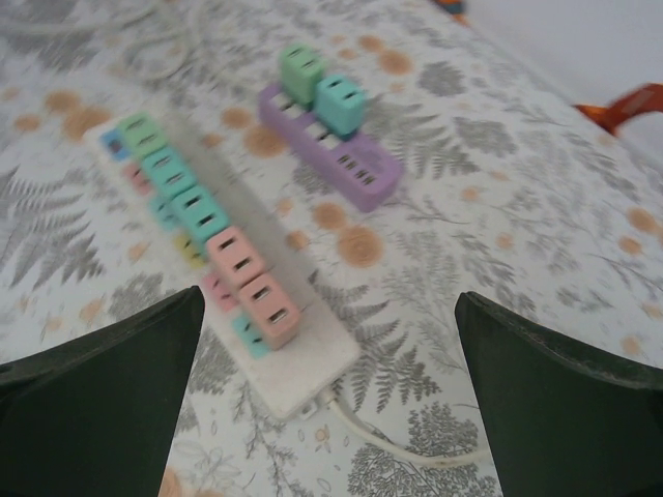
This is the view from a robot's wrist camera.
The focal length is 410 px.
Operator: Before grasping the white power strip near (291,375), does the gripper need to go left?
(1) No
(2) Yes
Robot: (2) Yes
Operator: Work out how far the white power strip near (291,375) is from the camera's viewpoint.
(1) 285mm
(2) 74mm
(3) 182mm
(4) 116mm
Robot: (1) 285mm
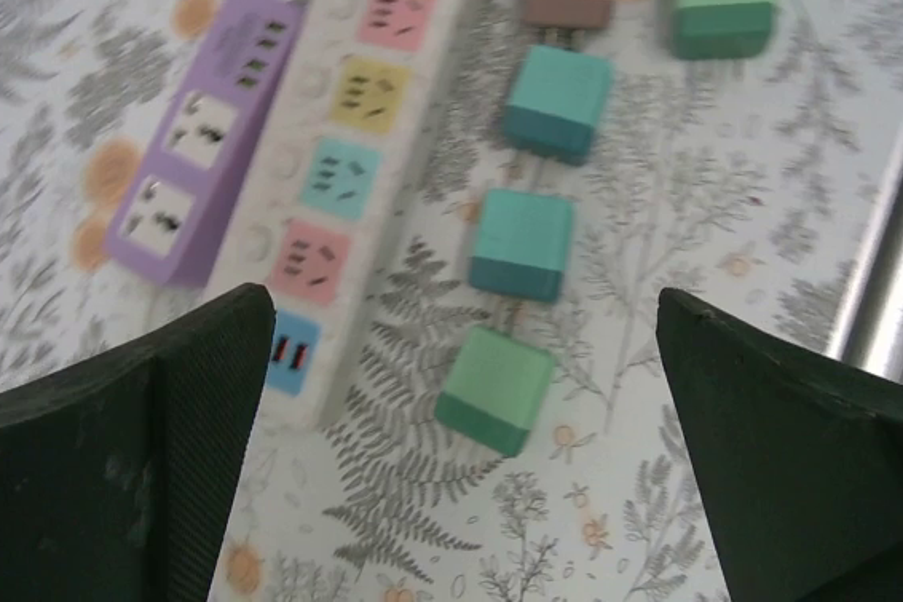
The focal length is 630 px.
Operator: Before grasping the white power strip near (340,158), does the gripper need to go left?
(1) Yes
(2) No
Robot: (1) Yes
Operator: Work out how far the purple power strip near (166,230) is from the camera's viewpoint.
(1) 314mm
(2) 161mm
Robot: (1) 314mm
